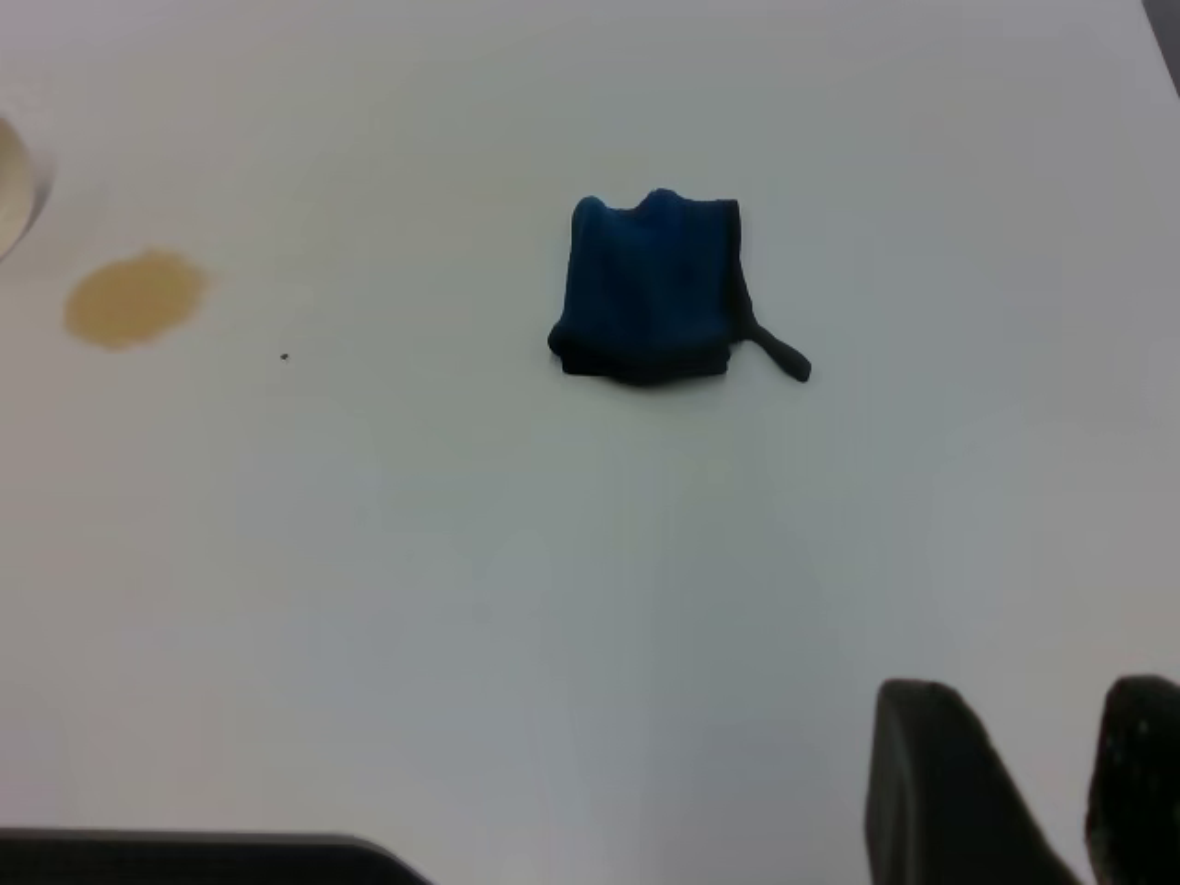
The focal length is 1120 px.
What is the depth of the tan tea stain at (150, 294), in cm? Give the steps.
True size ≈ 7.7 cm
Edge pixels: (65, 326), (205, 274)
Size in pixels = sqrt((205 - 65)^2 + (326 - 274)^2) = 149 px
Depth = focal length * true size / size in pixels = 1120 * 7.7 / 149 = 57.9 cm
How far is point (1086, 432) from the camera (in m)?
0.557
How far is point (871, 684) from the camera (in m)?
0.489
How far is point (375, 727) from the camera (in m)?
0.484
